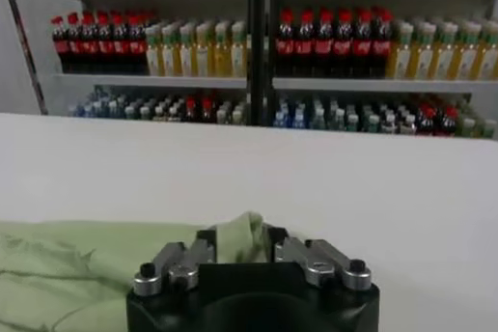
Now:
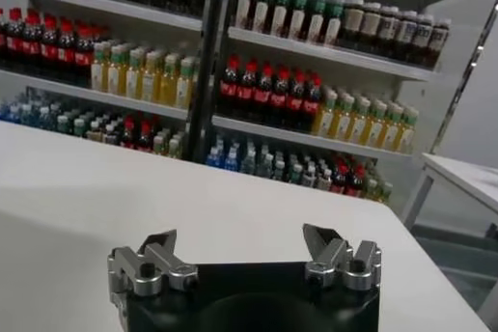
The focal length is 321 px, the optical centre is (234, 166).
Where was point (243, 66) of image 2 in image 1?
[298, 17]
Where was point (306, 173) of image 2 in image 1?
[384, 123]
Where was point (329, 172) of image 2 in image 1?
[412, 118]
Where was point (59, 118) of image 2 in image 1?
[126, 109]
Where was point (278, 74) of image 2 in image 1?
[338, 19]
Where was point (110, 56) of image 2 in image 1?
[162, 38]
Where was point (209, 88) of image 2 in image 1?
[265, 51]
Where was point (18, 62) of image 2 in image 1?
[83, 63]
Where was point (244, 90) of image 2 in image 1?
[303, 44]
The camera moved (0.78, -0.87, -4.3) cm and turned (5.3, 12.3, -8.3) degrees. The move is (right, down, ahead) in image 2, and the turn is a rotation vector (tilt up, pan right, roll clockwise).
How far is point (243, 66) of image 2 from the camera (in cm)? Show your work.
In image 1: (298, 17)
Lens distortion: small
Corrected for the turn = (298, 17) rotated by (-5.3, -12.3, 8.3) degrees = (245, 60)
Disparity in y = 60 - 66 = -6 px, too small to triangulate
Depth by eye ~ 152.0 cm
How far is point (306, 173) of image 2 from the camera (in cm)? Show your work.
In image 1: (384, 123)
Lens distortion: small
Corrected for the turn = (384, 123) rotated by (-5.3, -12.3, 8.3) degrees = (308, 171)
Disparity in x = 308 - 306 = 2 px, too small to triangulate
Depth by eye ~ 145.1 cm
